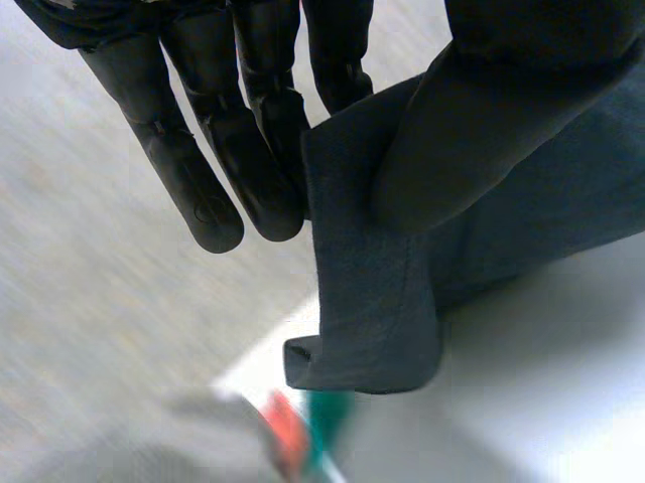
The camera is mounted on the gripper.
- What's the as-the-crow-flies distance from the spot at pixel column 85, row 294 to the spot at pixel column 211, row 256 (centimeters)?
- My estimate is 18.3cm.
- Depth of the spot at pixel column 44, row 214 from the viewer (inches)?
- The spot at pixel column 44, row 214 sits about 21.5in away.
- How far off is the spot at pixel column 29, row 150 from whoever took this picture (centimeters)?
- 54.0cm or so.
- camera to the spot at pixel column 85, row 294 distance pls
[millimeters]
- Maybe 564mm.
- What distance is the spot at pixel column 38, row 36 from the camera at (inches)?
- I'd estimate 21.4in.
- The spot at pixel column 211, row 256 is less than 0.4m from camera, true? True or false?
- false
